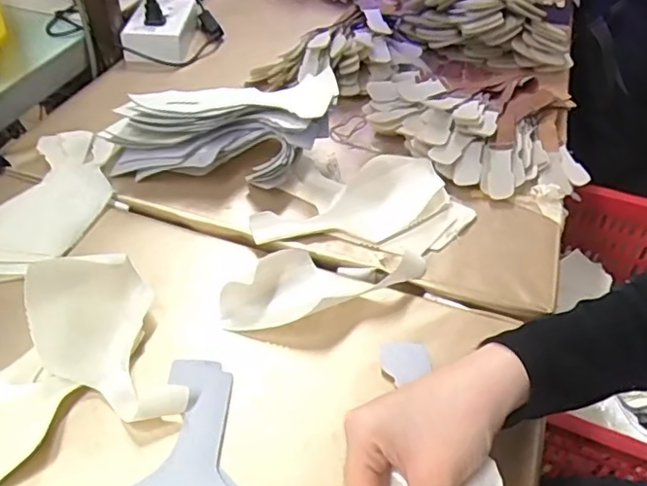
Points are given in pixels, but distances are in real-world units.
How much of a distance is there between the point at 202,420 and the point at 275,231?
174mm

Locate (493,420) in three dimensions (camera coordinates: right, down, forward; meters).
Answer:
(0.092, 0.095, 0.316)

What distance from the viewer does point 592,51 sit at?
905mm

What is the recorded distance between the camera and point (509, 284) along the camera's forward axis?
1.572 ft

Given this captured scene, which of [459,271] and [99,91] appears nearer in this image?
[459,271]

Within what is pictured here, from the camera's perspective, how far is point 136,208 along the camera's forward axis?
21.10 inches

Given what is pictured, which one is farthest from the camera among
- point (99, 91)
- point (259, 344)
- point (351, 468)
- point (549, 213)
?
point (99, 91)

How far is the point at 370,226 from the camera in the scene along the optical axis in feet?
1.706

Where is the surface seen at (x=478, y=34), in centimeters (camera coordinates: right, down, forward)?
(18.3, -24.6, 69.5)

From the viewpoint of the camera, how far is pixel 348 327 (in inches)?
17.61

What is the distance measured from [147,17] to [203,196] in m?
0.303

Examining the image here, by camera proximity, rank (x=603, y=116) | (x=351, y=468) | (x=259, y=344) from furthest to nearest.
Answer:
1. (x=603, y=116)
2. (x=259, y=344)
3. (x=351, y=468)

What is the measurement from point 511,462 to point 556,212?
260mm

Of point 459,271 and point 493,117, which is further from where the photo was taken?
point 493,117

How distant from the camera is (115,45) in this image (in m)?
0.702

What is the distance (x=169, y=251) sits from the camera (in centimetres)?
49.7

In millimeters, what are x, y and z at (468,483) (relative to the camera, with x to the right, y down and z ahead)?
(78, 129, 316)

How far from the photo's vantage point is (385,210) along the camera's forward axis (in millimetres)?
531

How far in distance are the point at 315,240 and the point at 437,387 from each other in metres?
0.208

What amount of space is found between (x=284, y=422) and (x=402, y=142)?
33.0 centimetres

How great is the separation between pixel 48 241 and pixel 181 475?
0.240 meters

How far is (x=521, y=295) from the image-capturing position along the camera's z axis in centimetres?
47.2

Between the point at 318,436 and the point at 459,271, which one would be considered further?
the point at 459,271
